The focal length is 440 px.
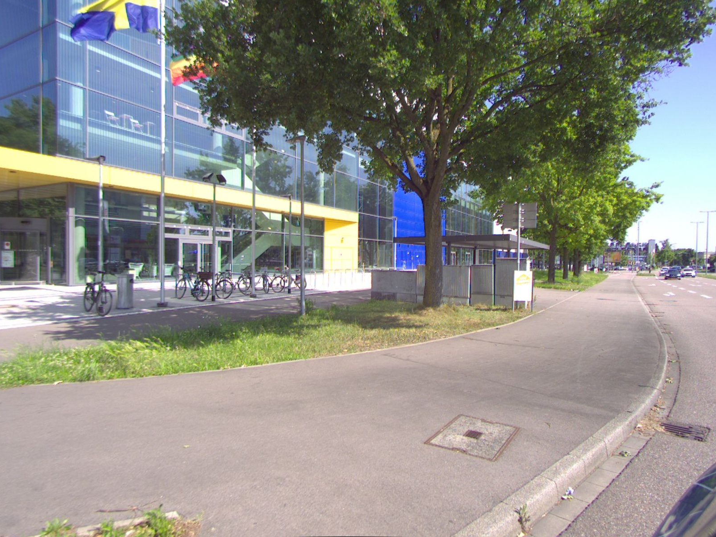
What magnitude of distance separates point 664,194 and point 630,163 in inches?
133

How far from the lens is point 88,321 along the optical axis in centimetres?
1051

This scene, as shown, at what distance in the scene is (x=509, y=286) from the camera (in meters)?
14.8

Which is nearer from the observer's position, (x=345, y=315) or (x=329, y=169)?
(x=345, y=315)

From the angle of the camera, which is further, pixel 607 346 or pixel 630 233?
pixel 630 233

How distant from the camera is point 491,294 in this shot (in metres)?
15.1

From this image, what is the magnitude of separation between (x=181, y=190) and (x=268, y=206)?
6796 millimetres

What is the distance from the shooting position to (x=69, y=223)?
18999mm

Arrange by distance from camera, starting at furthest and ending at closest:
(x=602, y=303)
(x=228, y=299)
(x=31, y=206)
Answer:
1. (x=31, y=206)
2. (x=602, y=303)
3. (x=228, y=299)

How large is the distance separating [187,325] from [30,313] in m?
4.72

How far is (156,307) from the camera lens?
13.3 meters

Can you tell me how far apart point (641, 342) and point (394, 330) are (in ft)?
15.1

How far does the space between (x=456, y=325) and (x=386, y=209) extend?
58.1 m

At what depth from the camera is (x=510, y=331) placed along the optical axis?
8871mm

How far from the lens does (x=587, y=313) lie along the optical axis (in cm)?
1313

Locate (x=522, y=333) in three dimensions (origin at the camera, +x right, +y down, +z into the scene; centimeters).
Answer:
(321, 122, 875)

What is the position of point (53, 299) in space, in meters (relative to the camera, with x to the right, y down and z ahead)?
(-10.09, 0.98, 14.57)

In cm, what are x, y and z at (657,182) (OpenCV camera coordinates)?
(1969, -544, 2952)

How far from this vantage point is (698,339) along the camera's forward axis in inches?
381

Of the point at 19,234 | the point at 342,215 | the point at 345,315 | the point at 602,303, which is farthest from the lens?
the point at 342,215

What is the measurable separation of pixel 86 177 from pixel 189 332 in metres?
13.7

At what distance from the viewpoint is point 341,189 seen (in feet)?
191

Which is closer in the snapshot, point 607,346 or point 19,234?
point 607,346
